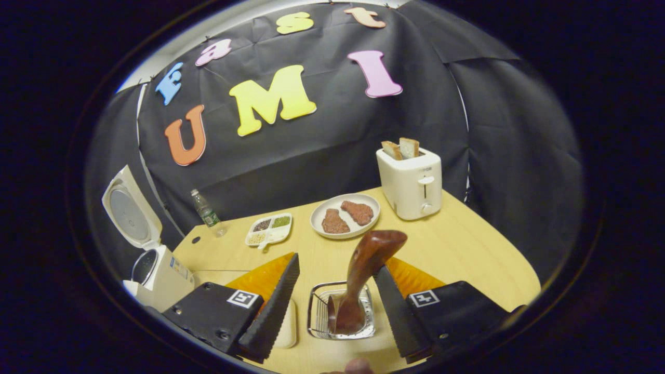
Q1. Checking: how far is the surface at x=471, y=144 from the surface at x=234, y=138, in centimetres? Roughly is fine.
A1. 116 cm

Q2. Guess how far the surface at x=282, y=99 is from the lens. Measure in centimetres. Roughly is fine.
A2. 56 cm

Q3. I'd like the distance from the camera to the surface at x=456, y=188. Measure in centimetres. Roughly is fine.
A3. 75 cm

